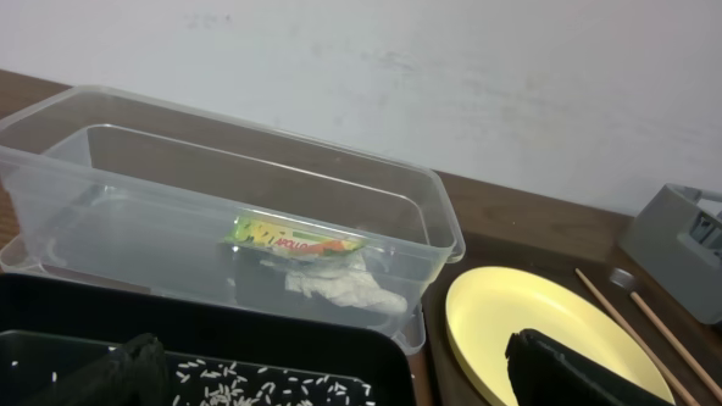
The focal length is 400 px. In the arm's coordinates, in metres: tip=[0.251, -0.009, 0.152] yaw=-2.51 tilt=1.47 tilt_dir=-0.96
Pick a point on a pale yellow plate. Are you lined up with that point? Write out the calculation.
Pale yellow plate: at (504, 301)
Spot straight below the gripper: below the picture
Gap right in the picture ≈ 0.210 m
Gap up in the picture ≈ 0.217 m
Picture right, in the arm's axes = (cos(yaw), sin(yaw)) = (cos(-2.51), sin(-2.51)) = (-0.807, -0.590)
Picture up, in the arm's axes = (-sin(yaw), cos(yaw)) = (0.590, -0.807)
Move = gap right × picture right + gap up × picture up = 0.210 × (-0.807, -0.590) + 0.217 × (0.590, -0.807) = (-0.041, -0.299) m
Target = tip + move = (0.251, -0.009) + (-0.041, -0.299) = (0.210, -0.308) m
Length of the move = √((-0.041)² + (-0.299)²) = 0.302 m
Lined up (within 0.02 m)? 0.302 ≥ 0.02, so no
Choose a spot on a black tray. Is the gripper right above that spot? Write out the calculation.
Black tray: at (40, 322)
Spot straight below the gripper: below the picture
Gap right in the picture ≈ -0.148 m
Gap up in the picture ≈ 0.106 m
Picture right, in the arm's axes = (cos(yaw), sin(yaw)) = (cos(-2.51), sin(-2.51)) = (-0.807, -0.590)
Picture up, in the arm's axes = (-sin(yaw), cos(yaw)) = (0.590, -0.807)
Move = gap right × picture right + gap up × picture up = -0.148 × (-0.807, -0.590) + 0.106 × (0.590, -0.807) = (0.182, 0.002) m
Target = tip + move = (0.251, -0.009) + (0.182, 0.002) = (0.433, -0.007) m
Length of the move = √(0.182² + 0.002²) = 0.182 m
Lined up (within 0.02 m)? 0.182 ≥ 0.02, so no
